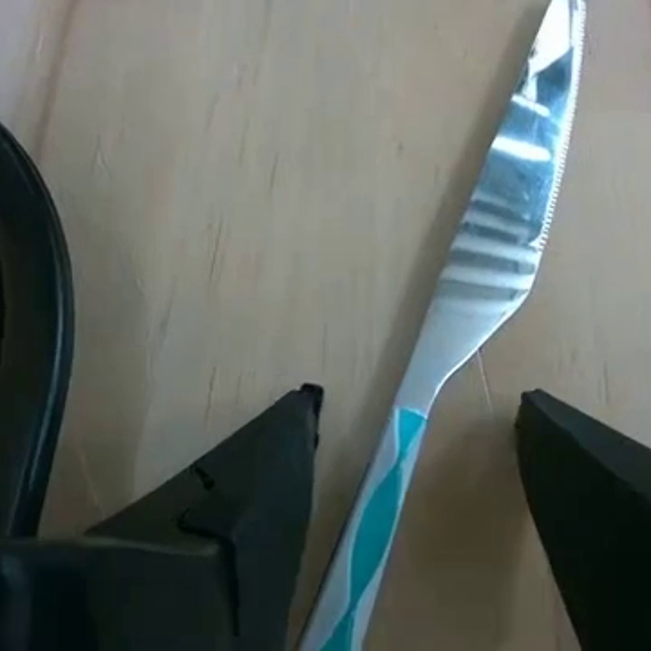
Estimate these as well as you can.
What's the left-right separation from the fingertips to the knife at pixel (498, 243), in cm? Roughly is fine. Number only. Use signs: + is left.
-1
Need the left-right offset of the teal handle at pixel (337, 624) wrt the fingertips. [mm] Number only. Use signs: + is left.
16
